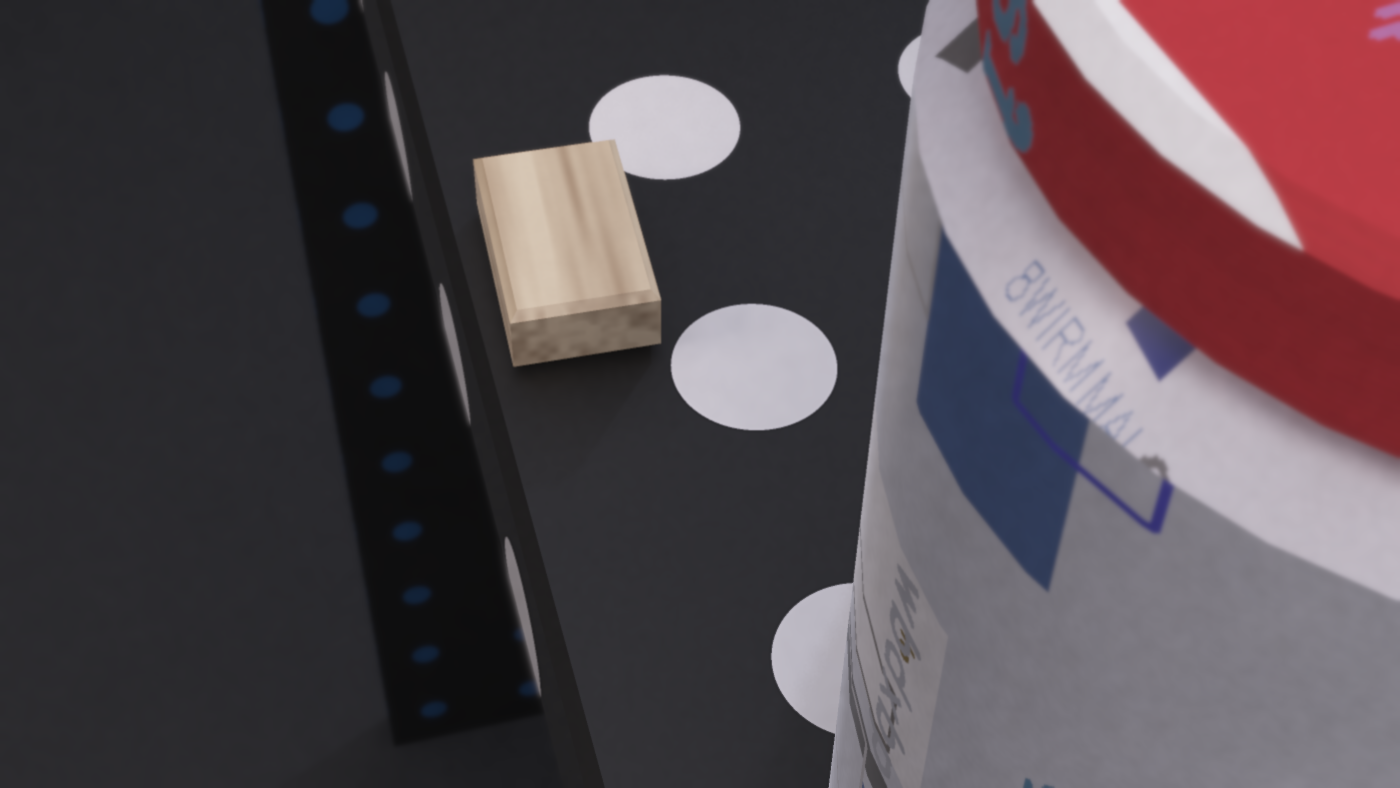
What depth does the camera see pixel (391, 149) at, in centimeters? 85.6 cm
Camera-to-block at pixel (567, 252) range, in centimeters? 28.6 cm
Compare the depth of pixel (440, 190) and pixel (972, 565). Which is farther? pixel (440, 190)
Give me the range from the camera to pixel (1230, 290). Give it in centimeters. 11.7 cm
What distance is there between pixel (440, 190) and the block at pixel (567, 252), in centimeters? 3.2 cm
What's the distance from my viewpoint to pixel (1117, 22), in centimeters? 12.0 cm
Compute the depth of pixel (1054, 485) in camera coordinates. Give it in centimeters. 13.4 cm
